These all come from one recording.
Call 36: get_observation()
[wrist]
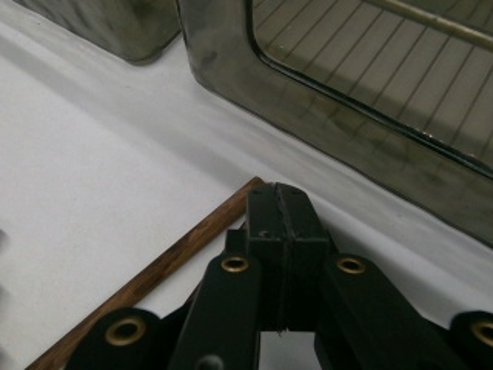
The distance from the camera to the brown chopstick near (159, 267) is 109 mm.
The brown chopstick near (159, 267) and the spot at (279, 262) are 53 mm apart.
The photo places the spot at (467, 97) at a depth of 129 mm.
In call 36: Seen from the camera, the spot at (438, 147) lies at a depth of 88 mm.
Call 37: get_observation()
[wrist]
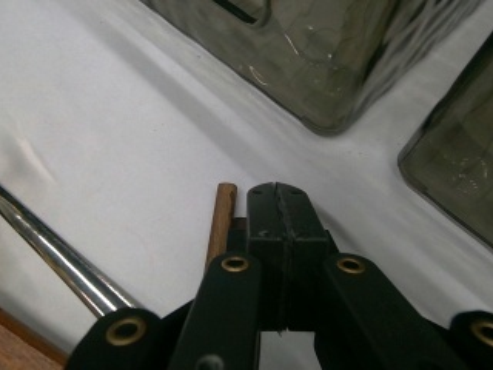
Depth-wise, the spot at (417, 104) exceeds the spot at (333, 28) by 42 mm.
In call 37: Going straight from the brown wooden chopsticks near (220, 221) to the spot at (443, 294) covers 72 mm.
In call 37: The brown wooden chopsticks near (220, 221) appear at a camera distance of 103 mm.
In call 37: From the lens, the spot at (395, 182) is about 120 mm away.
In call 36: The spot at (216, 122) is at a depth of 133 mm.
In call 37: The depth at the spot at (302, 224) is 77 mm.
